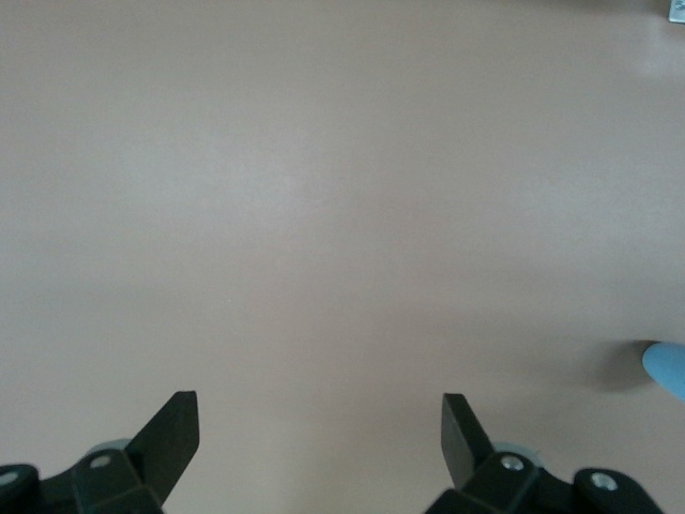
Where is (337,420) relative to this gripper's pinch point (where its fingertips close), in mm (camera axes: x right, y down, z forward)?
(-3, 188, 489)

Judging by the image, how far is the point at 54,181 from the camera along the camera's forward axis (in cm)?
65.0

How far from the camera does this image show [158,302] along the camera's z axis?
0.656 metres

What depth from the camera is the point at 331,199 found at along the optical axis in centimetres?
62.1

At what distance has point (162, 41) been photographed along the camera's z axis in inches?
24.29

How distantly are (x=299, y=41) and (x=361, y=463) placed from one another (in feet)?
2.137

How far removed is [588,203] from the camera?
1.952ft

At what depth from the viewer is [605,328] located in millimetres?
610

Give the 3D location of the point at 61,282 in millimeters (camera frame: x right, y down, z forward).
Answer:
(-460, 33, 665)

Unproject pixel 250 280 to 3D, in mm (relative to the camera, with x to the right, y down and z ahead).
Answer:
(-147, 28, 642)

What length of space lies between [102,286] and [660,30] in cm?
90.1

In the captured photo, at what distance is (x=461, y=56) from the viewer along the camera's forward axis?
58.8 cm

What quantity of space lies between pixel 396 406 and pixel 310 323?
185 mm

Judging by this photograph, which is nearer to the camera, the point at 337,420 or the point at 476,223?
the point at 476,223

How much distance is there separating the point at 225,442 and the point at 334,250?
0.362 meters

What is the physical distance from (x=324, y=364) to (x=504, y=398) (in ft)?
0.919

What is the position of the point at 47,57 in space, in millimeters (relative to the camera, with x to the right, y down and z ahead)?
(-458, -314, 632)

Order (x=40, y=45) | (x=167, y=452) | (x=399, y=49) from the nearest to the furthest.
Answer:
(x=167, y=452) → (x=399, y=49) → (x=40, y=45)

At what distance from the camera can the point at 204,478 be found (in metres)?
0.679

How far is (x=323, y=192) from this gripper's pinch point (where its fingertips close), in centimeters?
48.6

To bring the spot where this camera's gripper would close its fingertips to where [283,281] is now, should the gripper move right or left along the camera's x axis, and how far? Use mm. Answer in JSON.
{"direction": "left", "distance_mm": 86}

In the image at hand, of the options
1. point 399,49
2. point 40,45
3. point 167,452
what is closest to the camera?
point 167,452

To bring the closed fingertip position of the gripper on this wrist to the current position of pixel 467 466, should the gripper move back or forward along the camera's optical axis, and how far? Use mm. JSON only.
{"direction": "back", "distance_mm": 45}

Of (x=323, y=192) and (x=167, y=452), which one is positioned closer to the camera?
(x=167, y=452)

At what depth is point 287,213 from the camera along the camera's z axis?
2.059 ft

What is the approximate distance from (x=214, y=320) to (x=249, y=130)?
298 millimetres

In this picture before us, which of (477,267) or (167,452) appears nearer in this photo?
(167,452)
